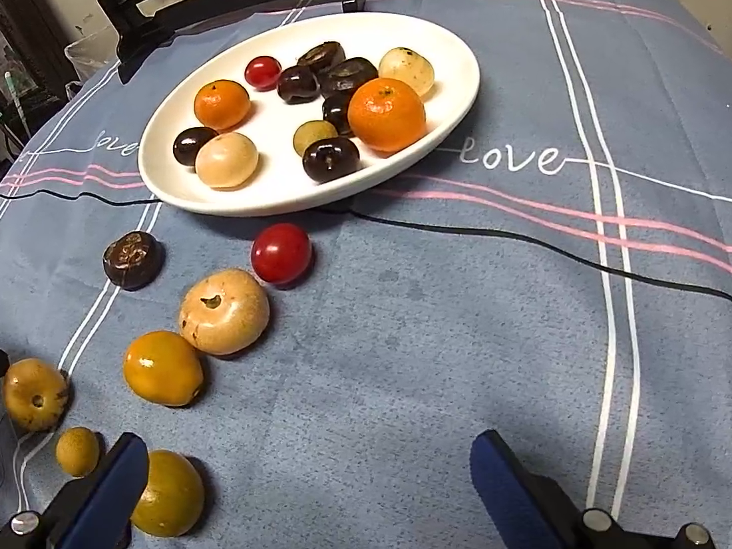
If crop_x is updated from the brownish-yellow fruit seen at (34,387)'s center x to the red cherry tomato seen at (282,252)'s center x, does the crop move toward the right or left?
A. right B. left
A

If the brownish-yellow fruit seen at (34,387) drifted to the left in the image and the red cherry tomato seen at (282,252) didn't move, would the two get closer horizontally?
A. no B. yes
A

